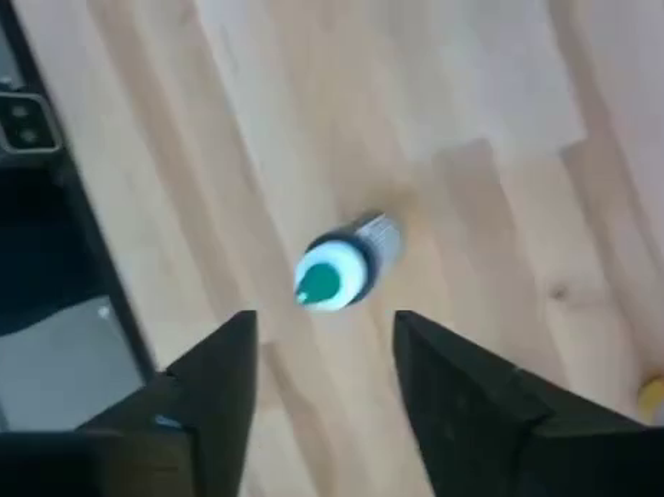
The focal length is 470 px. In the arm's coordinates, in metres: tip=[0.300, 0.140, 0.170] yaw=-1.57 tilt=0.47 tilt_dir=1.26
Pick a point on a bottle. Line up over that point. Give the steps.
Bottle: pixel (352, 256)
Going straight down, the gripper lands at: (448, 229)
Offset right in the picture ≈ -0.025 m
Offset up in the picture ≈ -0.001 m
Picture right, in the arm's axes = (cos(yaw), sin(yaw)) = (cos(-1.57), sin(-1.57)) = (0.001, -1.000)
Picture up, in the arm's axes = (-sin(yaw), cos(yaw)) = (1.000, 0.001)
Move = offset right × picture right + offset up × picture up = -0.025 × (0.001, -1.000) + (-0.001) × (1.000, 0.001) = (-0.001, 0.025) m
Target = tip + move = (0.300, 0.140) + (-0.001, 0.025) = (0.299, 0.165) m
Distance to move = √((-0.001)² + 0.025²) = 0.025 m
Lined up to begin with (within 0.02 m)? 0.025 ≥ 0.02, so no
